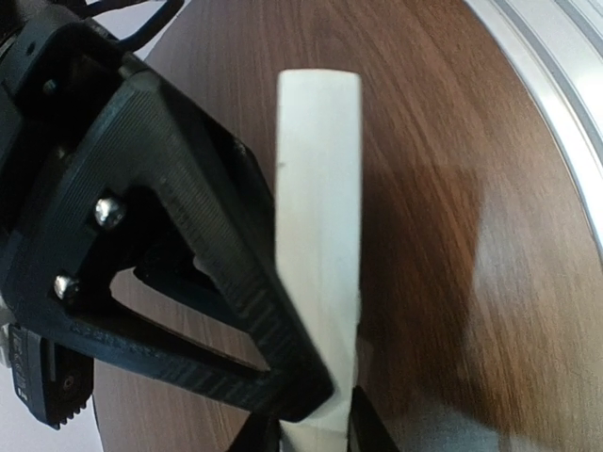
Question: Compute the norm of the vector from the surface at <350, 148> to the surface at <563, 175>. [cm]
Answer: 10 cm

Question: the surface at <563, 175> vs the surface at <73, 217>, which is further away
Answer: The surface at <563, 175>

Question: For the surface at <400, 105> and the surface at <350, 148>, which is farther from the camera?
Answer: The surface at <400, 105>

